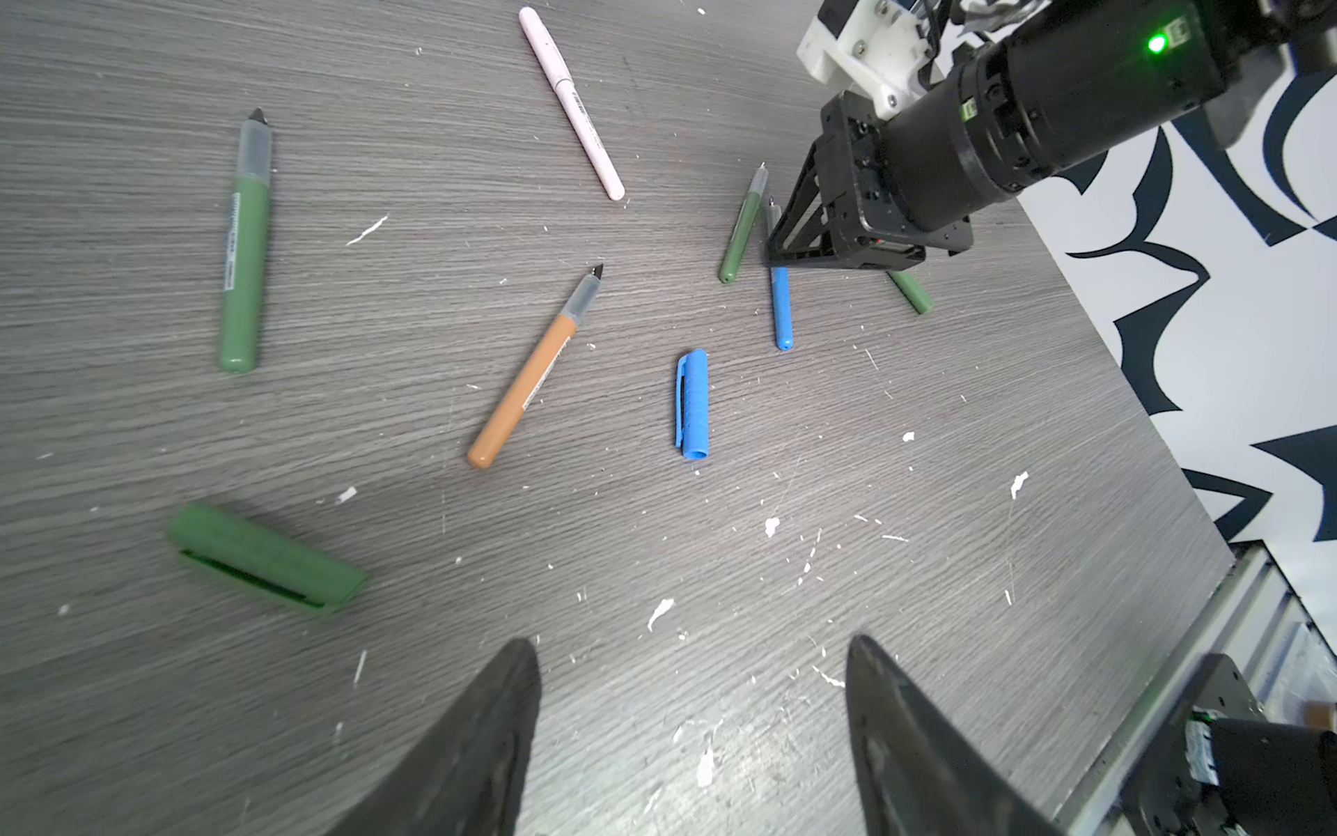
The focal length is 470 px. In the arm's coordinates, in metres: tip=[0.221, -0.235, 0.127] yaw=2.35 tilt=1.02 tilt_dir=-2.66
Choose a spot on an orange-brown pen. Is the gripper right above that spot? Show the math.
Orange-brown pen: at (508, 413)
Spot straight below the gripper: (560, 665)
Error right in the picture ≈ -0.036 m
Error up in the picture ≈ 0.093 m
Picture right, in the arm's axes = (cos(yaw), sin(yaw)) = (cos(2.35), sin(2.35)) = (-0.703, 0.711)
Picture up, in the arm's axes = (-sin(yaw), cos(yaw)) = (-0.711, -0.703)
Move = error right * picture right + error up * picture up = -0.036 * (-0.703, 0.711) + 0.093 * (-0.711, -0.703) = (-0.041, -0.091) m
Goal = tip + move = (0.221, -0.235) + (-0.041, -0.091) = (0.180, -0.326) m
Length of the move = sqrt((-0.041)^2 + (-0.091)^2) = 0.100 m
Lined up (within 0.02 m)? 0.100 >= 0.02, so no
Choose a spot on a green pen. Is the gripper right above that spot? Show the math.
Green pen: at (248, 233)
Spot straight below the gripper: (560, 665)
Error right in the picture ≈ -0.144 m
Error up in the picture ≈ 0.144 m
Picture right, in the arm's axes = (cos(yaw), sin(yaw)) = (cos(2.35), sin(2.35)) = (-0.703, 0.711)
Picture up, in the arm's axes = (-sin(yaw), cos(yaw)) = (-0.711, -0.703)
Move = error right * picture right + error up * picture up = -0.144 * (-0.703, 0.711) + 0.144 * (-0.711, -0.703) = (-0.001, -0.204) m
Goal = tip + move = (0.221, -0.235) + (-0.001, -0.204) = (0.220, -0.439) m
Length of the move = sqrt((-0.001)^2 + (-0.204)^2) = 0.204 m
Lined up (within 0.02 m)? 0.204 >= 0.02, so no
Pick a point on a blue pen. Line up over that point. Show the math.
Blue pen: at (777, 276)
Spot straight below the gripper: (560, 665)
Error right in the picture ≈ 0.117 m
Error up in the picture ≈ 0.217 m
Picture right, in the arm's axes = (cos(yaw), sin(yaw)) = (cos(2.35), sin(2.35)) = (-0.703, 0.711)
Picture up, in the arm's axes = (-sin(yaw), cos(yaw)) = (-0.711, -0.703)
Move = error right * picture right + error up * picture up = 0.117 * (-0.703, 0.711) + 0.217 * (-0.711, -0.703) = (-0.237, -0.069) m
Goal = tip + move = (0.221, -0.235) + (-0.237, -0.069) = (-0.016, -0.304) m
Length of the move = sqrt((-0.237)^2 + (-0.069)^2) = 0.247 m
Lined up to begin with (within 0.02 m)? 0.247 >= 0.02, so no
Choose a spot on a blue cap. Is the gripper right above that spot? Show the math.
Blue cap: at (693, 378)
Spot straight below the gripper: (560, 665)
Error right in the picture ≈ 0.054 m
Error up in the picture ≈ 0.129 m
Picture right, in the arm's axes = (cos(yaw), sin(yaw)) = (cos(2.35), sin(2.35)) = (-0.703, 0.711)
Picture up, in the arm's axes = (-sin(yaw), cos(yaw)) = (-0.711, -0.703)
Move = error right * picture right + error up * picture up = 0.054 * (-0.703, 0.711) + 0.129 * (-0.711, -0.703) = (-0.130, -0.052) m
Goal = tip + move = (0.221, -0.235) + (-0.130, -0.052) = (0.091, -0.287) m
Length of the move = sqrt((-0.130)^2 + (-0.052)^2) = 0.140 m
Lined up (within 0.02 m)? 0.140 >= 0.02, so no
